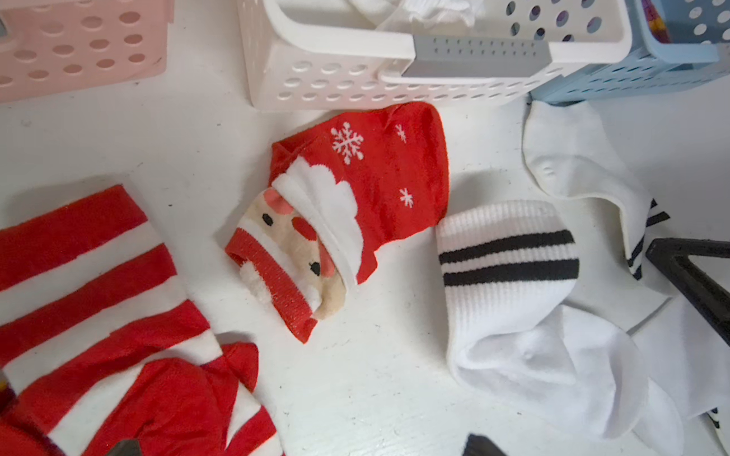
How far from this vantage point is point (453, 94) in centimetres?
25.5

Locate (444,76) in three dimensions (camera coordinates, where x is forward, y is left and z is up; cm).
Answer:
(19.3, -3.6, 6.8)

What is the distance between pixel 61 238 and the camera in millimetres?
148

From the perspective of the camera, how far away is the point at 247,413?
0.175 m

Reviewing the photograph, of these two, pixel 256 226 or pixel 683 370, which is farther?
pixel 683 370

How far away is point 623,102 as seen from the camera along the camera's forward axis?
0.374 m

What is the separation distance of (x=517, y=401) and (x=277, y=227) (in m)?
0.184

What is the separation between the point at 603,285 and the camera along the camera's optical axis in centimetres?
32.8

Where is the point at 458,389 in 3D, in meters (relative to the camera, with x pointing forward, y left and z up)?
(0.254, -0.058, -0.099)

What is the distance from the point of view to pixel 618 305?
1.089ft

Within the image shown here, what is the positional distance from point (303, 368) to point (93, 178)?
0.148 meters

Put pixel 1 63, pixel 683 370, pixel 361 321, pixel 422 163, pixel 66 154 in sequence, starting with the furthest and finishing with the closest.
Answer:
pixel 683 370 > pixel 422 163 > pixel 361 321 > pixel 66 154 > pixel 1 63

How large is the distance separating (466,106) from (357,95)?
0.342 feet

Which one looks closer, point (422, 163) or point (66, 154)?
point (66, 154)

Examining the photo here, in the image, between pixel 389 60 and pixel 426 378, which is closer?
pixel 389 60

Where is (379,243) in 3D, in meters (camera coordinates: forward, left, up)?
(0.241, -0.007, -0.010)

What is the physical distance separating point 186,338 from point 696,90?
19.83 inches

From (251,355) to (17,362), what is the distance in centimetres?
10.0

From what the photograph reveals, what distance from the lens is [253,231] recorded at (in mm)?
200

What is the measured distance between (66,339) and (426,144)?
22.6 centimetres

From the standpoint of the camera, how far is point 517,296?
0.219 metres

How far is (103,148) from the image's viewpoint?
181 millimetres

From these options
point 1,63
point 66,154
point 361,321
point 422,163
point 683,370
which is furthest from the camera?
point 683,370
